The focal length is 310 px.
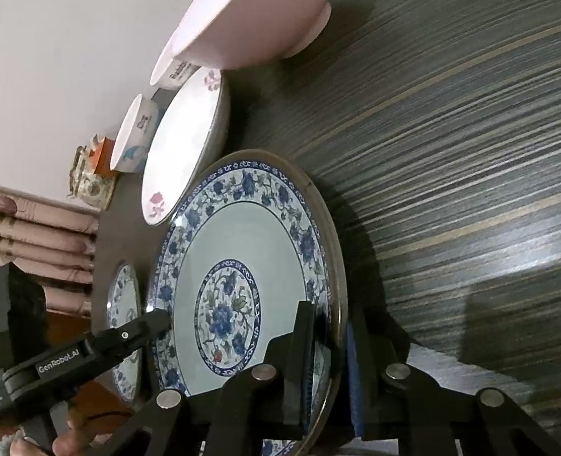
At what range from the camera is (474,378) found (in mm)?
87

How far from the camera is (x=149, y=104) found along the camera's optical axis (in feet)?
1.189

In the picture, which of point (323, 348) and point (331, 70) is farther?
point (331, 70)

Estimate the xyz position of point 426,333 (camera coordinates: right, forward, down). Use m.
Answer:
(0.055, 0.105, 0.041)

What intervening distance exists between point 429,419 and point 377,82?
0.157 meters

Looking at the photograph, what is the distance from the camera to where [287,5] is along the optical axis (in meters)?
0.146

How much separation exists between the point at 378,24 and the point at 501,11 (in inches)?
3.13

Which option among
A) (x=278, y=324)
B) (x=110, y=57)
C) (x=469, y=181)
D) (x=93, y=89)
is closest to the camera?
(x=469, y=181)

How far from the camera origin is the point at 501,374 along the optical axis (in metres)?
0.080

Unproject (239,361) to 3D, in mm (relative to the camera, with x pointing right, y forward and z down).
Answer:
(-25, 167, 76)

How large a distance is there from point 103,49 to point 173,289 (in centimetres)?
51.7

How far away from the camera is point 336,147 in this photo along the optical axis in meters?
0.162

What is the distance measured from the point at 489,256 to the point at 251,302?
0.404 ft

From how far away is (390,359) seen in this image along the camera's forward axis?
0.261 ft

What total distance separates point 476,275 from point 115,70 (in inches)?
26.42

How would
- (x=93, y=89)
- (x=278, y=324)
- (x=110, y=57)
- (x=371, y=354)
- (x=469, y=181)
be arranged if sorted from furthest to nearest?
(x=93, y=89) → (x=110, y=57) → (x=278, y=324) → (x=469, y=181) → (x=371, y=354)

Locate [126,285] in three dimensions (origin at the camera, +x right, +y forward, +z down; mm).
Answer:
(-205, 366, 74)

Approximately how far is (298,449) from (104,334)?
6.27 inches

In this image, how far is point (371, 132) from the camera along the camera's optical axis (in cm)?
14.6

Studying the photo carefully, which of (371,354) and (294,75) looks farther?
(294,75)

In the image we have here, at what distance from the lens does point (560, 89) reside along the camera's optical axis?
0.076 m

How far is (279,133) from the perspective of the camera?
0.666 ft

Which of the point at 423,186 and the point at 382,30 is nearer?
the point at 423,186
